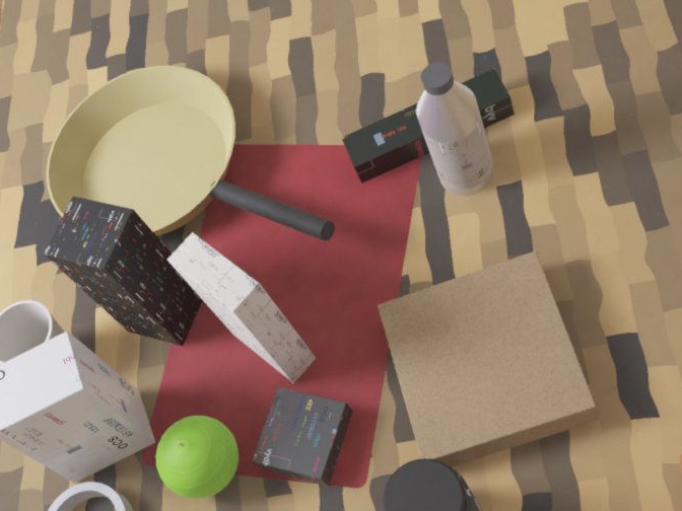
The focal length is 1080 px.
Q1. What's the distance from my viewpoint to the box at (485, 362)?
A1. Roughly 1.043 m from the viewpoint.

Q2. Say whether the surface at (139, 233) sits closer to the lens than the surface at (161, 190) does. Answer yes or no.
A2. Yes.

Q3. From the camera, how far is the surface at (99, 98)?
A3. Estimated at 1.339 m.

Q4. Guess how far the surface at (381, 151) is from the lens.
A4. Estimated at 1.192 m.

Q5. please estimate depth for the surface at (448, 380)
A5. It's roughly 1.045 m from the lens.

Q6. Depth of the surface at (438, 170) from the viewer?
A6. Roughly 1.156 m.

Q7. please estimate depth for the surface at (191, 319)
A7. Approximately 1.191 m.

